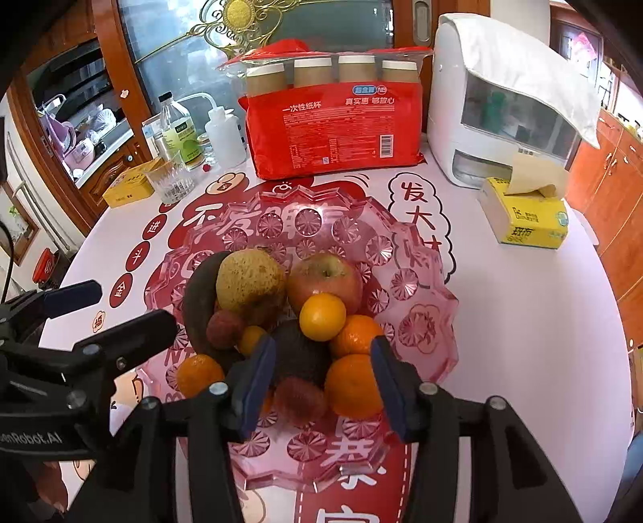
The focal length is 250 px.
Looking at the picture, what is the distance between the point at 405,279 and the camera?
209mm

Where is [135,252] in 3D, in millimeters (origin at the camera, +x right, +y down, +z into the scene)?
(-326, -43, 335)

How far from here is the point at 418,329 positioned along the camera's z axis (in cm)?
18.0

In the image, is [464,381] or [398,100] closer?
[464,381]

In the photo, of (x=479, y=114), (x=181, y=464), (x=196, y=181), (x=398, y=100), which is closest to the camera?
(x=181, y=464)

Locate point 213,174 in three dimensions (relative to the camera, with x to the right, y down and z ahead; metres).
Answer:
(-0.221, -0.208, 0.433)

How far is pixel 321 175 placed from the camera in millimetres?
384

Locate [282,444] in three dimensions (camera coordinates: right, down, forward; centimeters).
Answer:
(-2.9, 11.9, 14.3)

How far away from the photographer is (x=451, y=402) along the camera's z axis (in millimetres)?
68

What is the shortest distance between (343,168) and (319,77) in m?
0.155

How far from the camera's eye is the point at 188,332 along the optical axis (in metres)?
0.193

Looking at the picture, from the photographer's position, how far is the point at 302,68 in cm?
25.1

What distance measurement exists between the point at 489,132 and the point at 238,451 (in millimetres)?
451

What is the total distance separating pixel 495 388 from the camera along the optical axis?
0.593ft

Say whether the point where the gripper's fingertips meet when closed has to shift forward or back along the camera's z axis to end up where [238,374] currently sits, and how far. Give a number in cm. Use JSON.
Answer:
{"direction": "back", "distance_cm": 4.2}

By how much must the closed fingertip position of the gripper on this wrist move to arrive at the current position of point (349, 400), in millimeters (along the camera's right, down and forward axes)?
(16, 43, 14)

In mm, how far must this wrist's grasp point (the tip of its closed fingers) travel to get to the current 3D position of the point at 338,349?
50

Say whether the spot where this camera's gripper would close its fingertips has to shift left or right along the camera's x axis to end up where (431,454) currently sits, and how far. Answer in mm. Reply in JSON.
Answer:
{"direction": "right", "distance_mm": 28}

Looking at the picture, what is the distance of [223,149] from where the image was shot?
15.98 inches

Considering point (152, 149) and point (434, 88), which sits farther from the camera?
point (152, 149)

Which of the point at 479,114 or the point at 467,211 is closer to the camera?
the point at 479,114

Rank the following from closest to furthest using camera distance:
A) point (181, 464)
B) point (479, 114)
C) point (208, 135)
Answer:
point (181, 464) → point (479, 114) → point (208, 135)

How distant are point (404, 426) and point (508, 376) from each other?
21.1 centimetres

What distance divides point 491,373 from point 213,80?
71.0 centimetres

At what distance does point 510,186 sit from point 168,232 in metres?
0.523

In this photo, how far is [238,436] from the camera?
6.2 centimetres

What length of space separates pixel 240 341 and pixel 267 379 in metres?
0.106
